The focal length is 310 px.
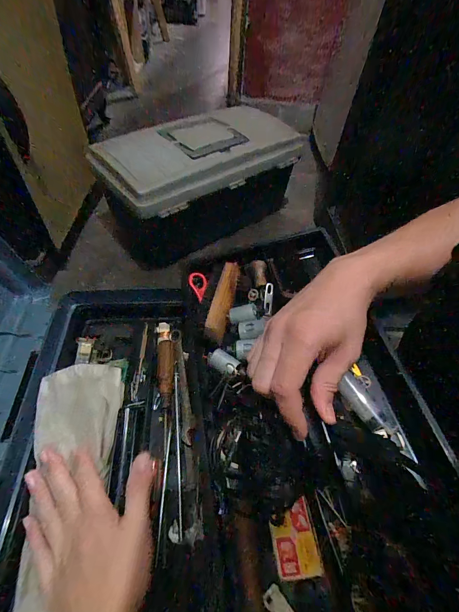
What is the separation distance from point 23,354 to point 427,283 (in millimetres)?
472

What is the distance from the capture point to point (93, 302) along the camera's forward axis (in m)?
0.470

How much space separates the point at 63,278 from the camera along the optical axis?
2.151 feet

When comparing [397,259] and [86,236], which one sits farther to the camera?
[86,236]

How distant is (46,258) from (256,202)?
18.86 inches

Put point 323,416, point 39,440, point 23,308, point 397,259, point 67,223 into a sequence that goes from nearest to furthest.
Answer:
point 323,416 → point 397,259 → point 39,440 → point 23,308 → point 67,223

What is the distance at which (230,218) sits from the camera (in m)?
0.714

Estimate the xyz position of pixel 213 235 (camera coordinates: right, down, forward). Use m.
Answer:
(-0.039, -0.167, 0.722)

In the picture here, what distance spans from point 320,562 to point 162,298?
0.371 metres

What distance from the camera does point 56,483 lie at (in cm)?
32.5

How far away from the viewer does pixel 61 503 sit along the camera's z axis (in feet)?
1.024

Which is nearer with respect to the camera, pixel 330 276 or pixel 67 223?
pixel 330 276

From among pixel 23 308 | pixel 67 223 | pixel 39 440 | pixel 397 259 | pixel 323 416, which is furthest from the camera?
pixel 67 223

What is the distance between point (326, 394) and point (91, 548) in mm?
245

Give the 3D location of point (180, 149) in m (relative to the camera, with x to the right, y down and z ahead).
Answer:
(-0.102, -0.322, 0.632)

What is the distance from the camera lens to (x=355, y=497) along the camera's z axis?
0.870ft

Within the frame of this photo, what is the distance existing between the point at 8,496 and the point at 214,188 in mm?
585

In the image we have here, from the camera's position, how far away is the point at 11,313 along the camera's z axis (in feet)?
1.344

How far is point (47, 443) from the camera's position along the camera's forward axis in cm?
34.7

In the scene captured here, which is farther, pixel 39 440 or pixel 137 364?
pixel 137 364

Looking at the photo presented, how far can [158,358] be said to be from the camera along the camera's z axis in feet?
1.497

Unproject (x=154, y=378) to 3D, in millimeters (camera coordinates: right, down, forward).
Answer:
(-108, 104, 438)
